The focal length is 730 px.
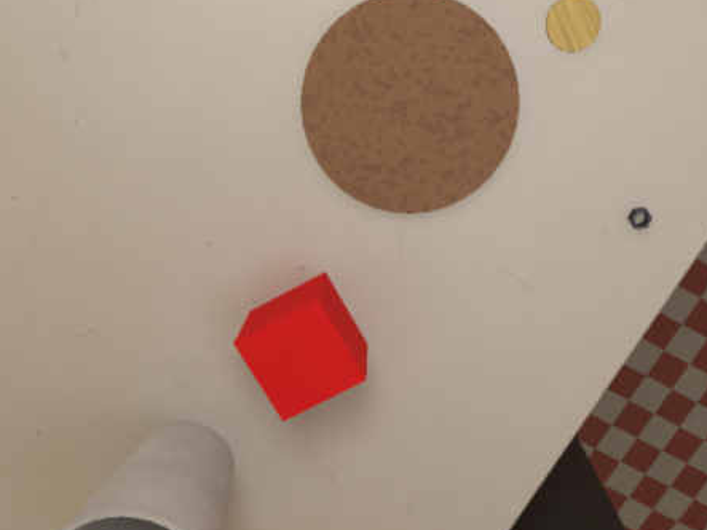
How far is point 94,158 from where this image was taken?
36.4 centimetres

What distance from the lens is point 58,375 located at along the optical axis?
39.7cm

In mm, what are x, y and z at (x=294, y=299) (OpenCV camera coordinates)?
(-29, 17, 356)

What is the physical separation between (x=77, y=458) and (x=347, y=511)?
0.499 ft

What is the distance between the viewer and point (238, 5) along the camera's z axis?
0.34 meters

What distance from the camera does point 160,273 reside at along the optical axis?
1.243ft

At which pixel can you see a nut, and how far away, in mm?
(645, 221), 360 mm

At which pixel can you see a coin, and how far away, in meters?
(573, 23), 0.336 meters

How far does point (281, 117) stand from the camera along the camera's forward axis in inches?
13.97

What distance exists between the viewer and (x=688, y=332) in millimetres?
1311

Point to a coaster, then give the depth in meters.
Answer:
[410,101], 0.347 meters

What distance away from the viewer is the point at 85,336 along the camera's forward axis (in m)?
0.39

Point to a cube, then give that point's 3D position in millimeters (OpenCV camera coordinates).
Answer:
[304,347], at (-23, 38, 339)

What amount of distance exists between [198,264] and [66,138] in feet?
0.29

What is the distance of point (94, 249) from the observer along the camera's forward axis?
0.38 metres

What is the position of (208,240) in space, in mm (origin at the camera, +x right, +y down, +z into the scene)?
(-73, -13, 373)
